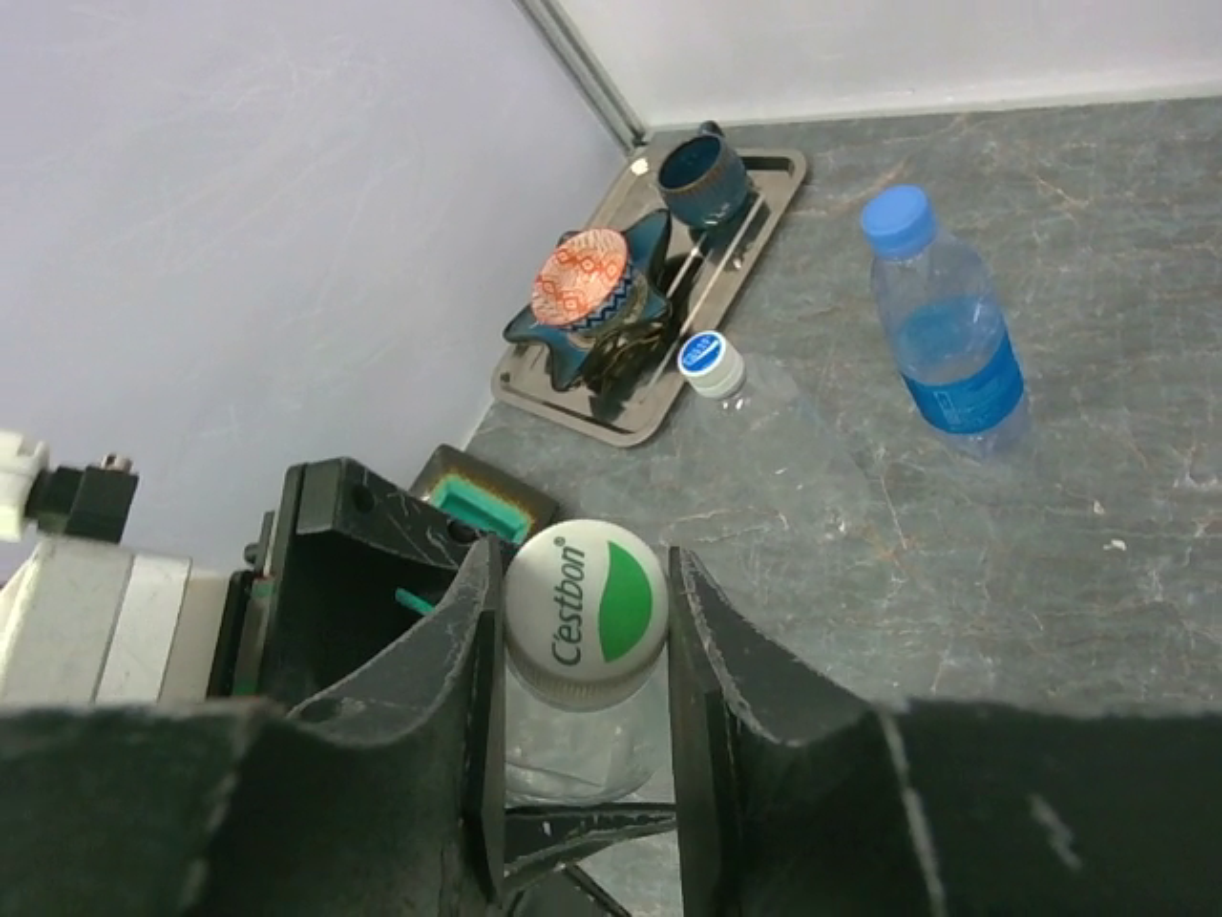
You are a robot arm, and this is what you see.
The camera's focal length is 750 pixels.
Scanning the photo from the right edge inward, does the very short bottle located at 711,363 show up later than the blue-labelled bottle located at 946,341? Answer: Yes
Which way would a fan aimed from the very short bottle located at 711,363 at the blue-labelled bottle located at 946,341 push the air, right or left as seen by the camera? Answer: Right
